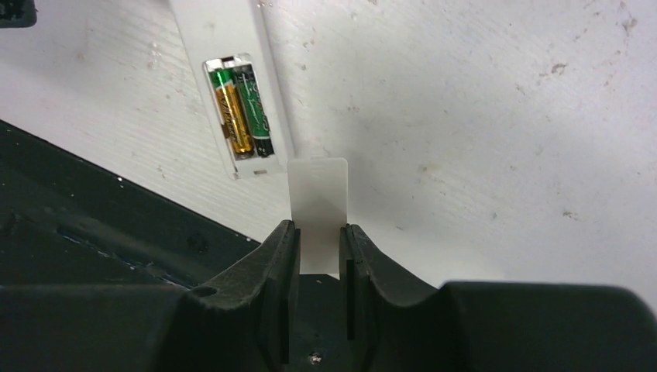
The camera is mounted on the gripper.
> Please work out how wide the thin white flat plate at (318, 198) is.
2.3 centimeters
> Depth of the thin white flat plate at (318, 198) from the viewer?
14.0 centimeters
